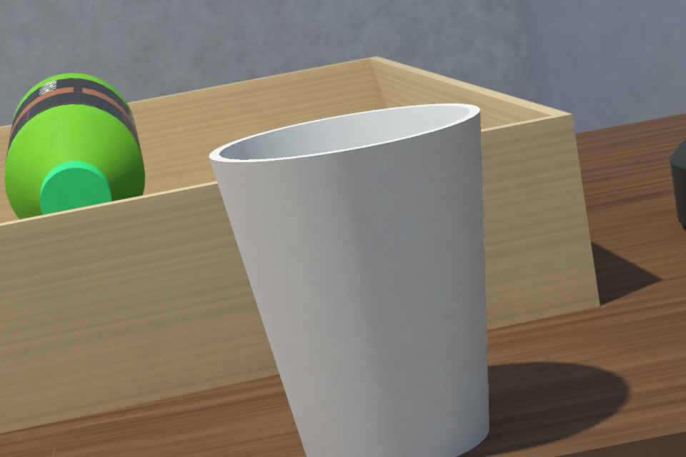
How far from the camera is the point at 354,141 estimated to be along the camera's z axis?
0.510 meters

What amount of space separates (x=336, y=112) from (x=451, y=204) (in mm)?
531

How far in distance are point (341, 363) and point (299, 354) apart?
14 mm

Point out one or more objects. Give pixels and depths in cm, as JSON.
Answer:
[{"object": "cup", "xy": [369, 275], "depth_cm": 44.3}]

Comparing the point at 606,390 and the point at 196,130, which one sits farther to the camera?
the point at 196,130

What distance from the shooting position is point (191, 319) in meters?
0.579

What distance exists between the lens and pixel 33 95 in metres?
0.770

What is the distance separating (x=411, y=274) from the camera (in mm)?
445

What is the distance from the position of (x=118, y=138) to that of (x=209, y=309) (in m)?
0.151

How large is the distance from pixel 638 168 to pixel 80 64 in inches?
126.66

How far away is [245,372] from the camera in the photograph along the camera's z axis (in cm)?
58.5

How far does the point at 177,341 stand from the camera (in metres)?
0.579

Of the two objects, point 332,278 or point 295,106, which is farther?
point 295,106

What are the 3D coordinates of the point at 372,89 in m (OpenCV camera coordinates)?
(0.018, -0.086, 0.976)

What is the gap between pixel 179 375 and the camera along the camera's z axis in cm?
58.1

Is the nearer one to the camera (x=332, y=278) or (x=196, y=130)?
(x=332, y=278)

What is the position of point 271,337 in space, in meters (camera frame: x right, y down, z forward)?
(-0.021, 0.033, 0.472)

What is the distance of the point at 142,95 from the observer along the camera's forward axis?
159.12 inches
